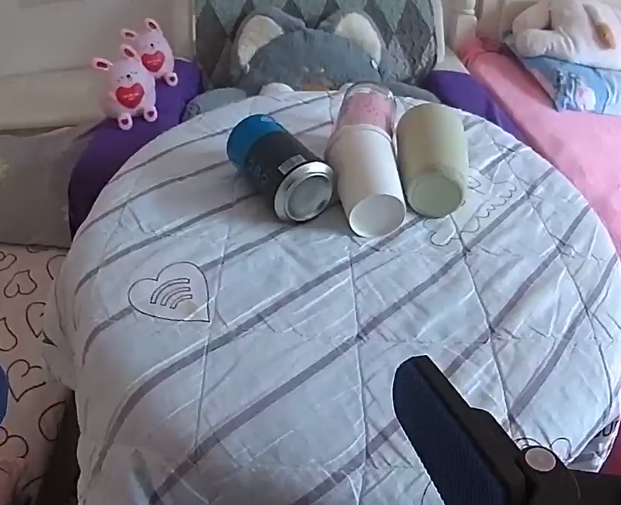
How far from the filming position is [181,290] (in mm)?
350

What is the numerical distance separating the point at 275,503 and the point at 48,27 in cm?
156.4

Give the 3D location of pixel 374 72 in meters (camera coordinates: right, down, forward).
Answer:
(0.170, -0.428, 1.071)

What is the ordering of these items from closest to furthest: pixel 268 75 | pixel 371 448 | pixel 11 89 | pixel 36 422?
pixel 371 448 < pixel 36 422 < pixel 268 75 < pixel 11 89

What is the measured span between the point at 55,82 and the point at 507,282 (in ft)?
4.74

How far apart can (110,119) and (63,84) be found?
59.2cm

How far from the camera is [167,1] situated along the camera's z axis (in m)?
1.22

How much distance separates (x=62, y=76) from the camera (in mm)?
1302

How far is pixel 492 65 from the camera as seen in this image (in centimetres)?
120.5

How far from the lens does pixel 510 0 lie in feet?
3.94

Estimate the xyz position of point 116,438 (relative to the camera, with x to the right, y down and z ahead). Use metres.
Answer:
(-0.131, 0.136, 0.294)

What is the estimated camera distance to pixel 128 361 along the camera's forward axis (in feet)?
1.00

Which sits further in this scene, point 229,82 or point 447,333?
point 229,82

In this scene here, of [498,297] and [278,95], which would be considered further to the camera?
[278,95]

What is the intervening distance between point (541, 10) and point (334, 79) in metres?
0.73

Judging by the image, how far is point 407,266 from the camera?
1.283 feet

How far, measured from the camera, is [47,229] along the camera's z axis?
951 millimetres

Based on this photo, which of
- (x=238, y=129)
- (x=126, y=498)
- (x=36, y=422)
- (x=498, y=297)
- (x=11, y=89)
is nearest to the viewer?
(x=126, y=498)

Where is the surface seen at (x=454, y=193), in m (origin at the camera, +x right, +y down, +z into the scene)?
(0.136, -0.052, 0.421)

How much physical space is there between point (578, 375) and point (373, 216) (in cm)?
22.1

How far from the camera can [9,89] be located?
1.24 m

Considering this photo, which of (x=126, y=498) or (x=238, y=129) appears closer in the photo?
(x=126, y=498)

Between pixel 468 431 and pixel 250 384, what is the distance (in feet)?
0.75
